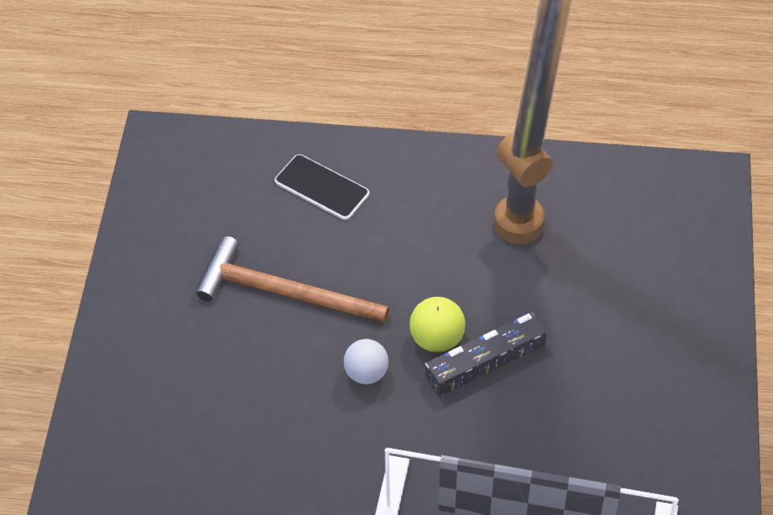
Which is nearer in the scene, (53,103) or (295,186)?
(295,186)

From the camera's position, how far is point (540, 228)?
2.683 metres

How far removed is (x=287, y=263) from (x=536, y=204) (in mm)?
406

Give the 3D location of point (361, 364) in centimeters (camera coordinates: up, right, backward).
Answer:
(-15.8, -3.6, -249.4)

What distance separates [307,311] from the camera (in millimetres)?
2621

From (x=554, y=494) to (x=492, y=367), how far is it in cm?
31.8

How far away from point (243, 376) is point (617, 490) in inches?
24.44

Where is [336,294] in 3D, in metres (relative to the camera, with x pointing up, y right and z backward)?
(-0.056, -0.076, -2.611)

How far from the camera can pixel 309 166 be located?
2.781 m

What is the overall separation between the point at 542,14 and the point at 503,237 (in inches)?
18.68

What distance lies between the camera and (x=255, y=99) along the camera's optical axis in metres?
3.825

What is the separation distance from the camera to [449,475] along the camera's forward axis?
7.516 ft

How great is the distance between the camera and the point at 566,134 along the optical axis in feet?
12.314

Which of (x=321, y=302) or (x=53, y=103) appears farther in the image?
(x=53, y=103)

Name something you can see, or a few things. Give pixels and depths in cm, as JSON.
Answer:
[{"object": "phone", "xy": [322, 187], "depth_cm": 275.5}, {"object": "hammer", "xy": [279, 286], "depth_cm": 262.2}]

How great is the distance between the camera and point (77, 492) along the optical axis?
244.1 cm

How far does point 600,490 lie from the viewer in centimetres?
224.4

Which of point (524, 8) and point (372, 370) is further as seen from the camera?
point (524, 8)
